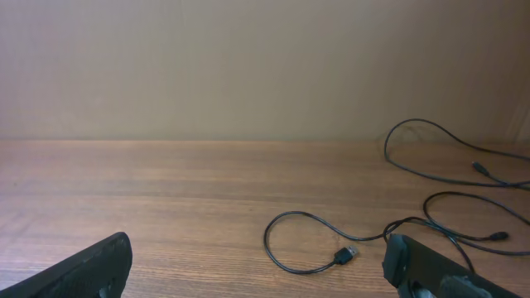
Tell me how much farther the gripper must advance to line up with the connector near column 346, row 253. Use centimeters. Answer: About 16.8 cm
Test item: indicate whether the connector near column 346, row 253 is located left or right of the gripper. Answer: Right
